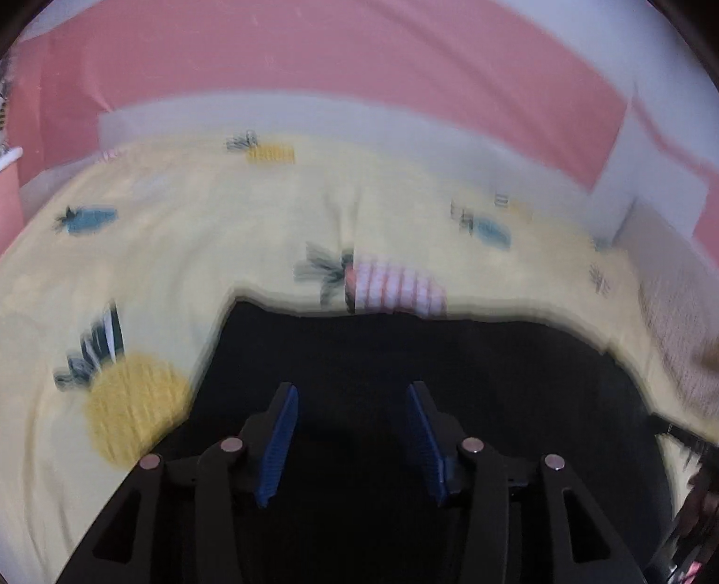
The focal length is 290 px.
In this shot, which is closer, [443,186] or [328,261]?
[328,261]

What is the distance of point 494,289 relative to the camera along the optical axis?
17.51 inches

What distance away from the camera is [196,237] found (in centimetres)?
34.1

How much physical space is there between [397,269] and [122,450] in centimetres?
38.5

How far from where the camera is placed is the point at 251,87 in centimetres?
55.3

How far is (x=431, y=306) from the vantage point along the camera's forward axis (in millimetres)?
363

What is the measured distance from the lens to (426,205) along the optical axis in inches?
23.26

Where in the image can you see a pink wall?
[307,53]

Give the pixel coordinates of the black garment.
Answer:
[401,367]

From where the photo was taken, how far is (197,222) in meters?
0.367

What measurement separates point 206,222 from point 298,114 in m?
0.438

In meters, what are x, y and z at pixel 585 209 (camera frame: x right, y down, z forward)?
(0.885, -0.342, 0.840)

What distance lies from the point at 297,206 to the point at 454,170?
52.5 centimetres

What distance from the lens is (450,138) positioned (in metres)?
0.693

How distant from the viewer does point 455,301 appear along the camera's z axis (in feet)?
1.271

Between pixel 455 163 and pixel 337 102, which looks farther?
pixel 455 163

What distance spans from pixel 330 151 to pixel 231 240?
406mm

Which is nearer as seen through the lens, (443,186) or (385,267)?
(385,267)

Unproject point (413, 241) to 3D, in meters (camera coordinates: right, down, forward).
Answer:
(0.091, -0.086, 0.477)

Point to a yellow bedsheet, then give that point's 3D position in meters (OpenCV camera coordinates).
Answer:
(190, 217), at (-0.252, -0.117, 0.371)
